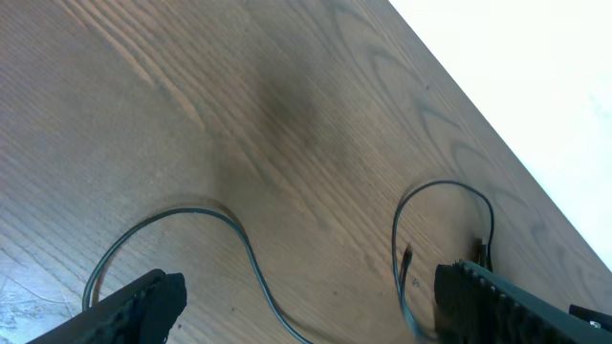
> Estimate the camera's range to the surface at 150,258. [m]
Approximately 0.281 m.
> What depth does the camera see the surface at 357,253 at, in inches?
Its depth is about 15.1 in.
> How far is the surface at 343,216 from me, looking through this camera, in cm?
I'd estimate 38.3 cm.
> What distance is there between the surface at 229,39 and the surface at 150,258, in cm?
About 24.3 cm, straight-line.
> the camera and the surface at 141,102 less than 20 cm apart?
Nope
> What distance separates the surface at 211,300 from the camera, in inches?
It's 11.8 in away.
